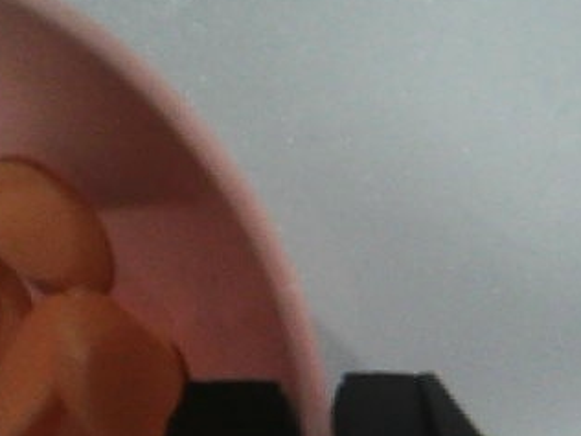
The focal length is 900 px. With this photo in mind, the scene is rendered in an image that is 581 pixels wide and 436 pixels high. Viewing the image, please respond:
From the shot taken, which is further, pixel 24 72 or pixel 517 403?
pixel 517 403

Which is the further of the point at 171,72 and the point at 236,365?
the point at 171,72

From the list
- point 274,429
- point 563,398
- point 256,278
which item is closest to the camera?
point 274,429

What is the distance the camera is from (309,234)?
0.16 metres

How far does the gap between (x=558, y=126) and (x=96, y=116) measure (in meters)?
0.08

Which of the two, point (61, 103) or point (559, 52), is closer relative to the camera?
point (61, 103)

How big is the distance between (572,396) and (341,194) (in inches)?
2.06

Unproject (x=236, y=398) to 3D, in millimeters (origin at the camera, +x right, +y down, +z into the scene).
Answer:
(-6, 21, 105)

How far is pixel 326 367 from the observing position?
159 millimetres

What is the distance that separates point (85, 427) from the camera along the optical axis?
5.56 inches

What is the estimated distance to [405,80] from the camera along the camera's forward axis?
16.0cm

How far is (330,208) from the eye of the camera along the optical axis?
0.526 feet

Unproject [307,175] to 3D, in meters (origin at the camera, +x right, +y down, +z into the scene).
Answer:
(0.003, -0.008, 0.161)

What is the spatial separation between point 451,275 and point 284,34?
0.170 feet

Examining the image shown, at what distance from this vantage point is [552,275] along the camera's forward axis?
0.513ft

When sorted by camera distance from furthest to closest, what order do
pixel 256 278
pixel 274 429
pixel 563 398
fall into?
1. pixel 563 398
2. pixel 256 278
3. pixel 274 429

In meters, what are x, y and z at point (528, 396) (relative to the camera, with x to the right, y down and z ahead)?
(0.041, 0.031, 0.156)

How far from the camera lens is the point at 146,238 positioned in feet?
0.47

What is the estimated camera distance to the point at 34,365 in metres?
0.14

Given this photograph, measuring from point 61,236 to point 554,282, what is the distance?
0.08 m

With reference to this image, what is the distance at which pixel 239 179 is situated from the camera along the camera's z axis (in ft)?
0.52

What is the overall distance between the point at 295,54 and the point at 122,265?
4.9 cm
